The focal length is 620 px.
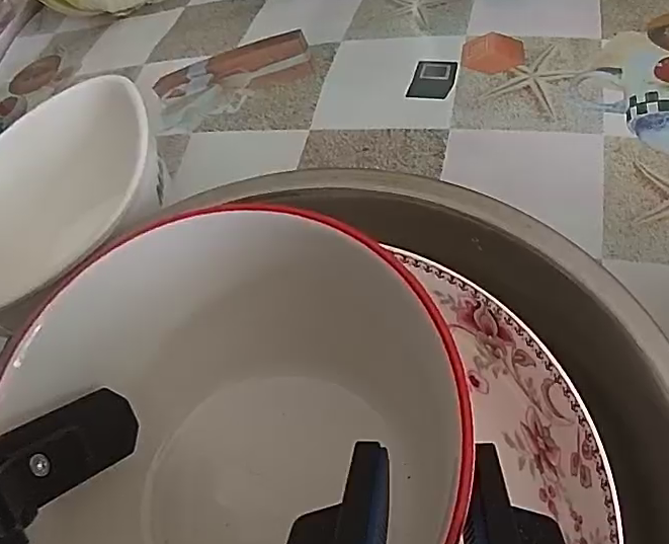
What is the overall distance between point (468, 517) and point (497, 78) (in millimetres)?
223

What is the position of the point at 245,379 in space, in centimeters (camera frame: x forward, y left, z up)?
(17.3, 2.6, -3.0)

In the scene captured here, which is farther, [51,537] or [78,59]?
[78,59]

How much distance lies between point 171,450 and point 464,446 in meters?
0.105

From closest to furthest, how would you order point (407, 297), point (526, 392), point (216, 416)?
point (407, 297), point (526, 392), point (216, 416)

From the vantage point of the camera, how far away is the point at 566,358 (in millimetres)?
145

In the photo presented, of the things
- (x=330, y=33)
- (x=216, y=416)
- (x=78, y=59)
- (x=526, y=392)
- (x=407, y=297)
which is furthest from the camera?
(x=78, y=59)

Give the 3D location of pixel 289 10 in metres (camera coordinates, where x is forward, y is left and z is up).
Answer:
(0.350, 0.030, 0.156)

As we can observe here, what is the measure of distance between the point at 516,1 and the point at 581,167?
119mm

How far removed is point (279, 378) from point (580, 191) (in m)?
0.139

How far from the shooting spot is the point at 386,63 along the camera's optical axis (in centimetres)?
29.4

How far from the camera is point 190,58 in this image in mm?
351

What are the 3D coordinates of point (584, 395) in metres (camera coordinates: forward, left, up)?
(0.138, -0.059, -0.029)

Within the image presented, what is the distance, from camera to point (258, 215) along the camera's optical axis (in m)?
0.141

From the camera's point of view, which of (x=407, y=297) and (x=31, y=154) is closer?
(x=407, y=297)

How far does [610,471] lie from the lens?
0.122 metres

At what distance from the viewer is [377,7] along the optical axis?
32.5cm

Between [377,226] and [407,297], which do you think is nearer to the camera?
[407,297]

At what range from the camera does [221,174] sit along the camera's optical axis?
29.0 centimetres

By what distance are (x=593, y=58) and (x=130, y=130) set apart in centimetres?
21.1

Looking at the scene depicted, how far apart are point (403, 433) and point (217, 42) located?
28.9cm

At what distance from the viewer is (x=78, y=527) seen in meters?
0.144

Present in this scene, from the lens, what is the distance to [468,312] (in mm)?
159
